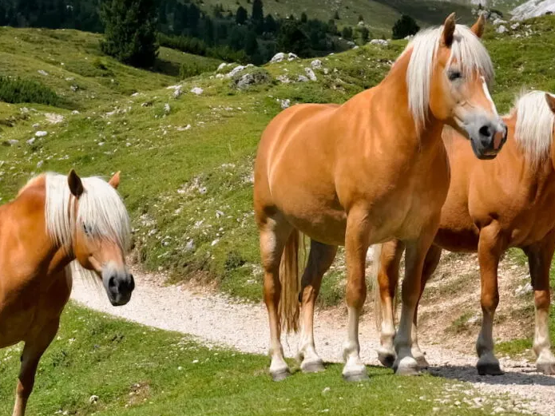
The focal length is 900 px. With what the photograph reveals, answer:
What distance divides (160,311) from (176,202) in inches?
291

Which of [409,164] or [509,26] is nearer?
[409,164]

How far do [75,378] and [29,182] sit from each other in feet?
23.6

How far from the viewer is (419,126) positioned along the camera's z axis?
903cm

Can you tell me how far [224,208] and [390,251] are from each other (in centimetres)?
1599

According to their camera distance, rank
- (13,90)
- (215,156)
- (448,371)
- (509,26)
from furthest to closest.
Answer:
(13,90), (509,26), (215,156), (448,371)

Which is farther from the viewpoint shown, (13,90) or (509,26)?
(13,90)

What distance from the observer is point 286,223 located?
11.4 m

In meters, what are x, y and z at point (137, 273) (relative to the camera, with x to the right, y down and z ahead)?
(-3.90, 1.83, 24.94)

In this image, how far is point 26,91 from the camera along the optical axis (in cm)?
6072

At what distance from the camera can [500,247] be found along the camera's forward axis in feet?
34.3

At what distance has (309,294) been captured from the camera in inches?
455

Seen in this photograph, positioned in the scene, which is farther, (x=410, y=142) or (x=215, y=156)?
(x=215, y=156)

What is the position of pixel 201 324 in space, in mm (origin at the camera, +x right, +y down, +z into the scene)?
(-1622, 2493, 19149)

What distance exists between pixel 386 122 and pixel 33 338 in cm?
444

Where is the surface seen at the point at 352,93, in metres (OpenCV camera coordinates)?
(3.03, -4.65, 36.49)

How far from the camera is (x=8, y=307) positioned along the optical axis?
927cm

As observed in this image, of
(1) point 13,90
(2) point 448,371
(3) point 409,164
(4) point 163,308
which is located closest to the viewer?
(3) point 409,164

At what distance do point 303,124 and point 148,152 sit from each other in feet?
73.5

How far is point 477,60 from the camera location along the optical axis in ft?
28.3

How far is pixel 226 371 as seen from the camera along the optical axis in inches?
542

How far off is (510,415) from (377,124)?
333 cm

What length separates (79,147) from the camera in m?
35.0
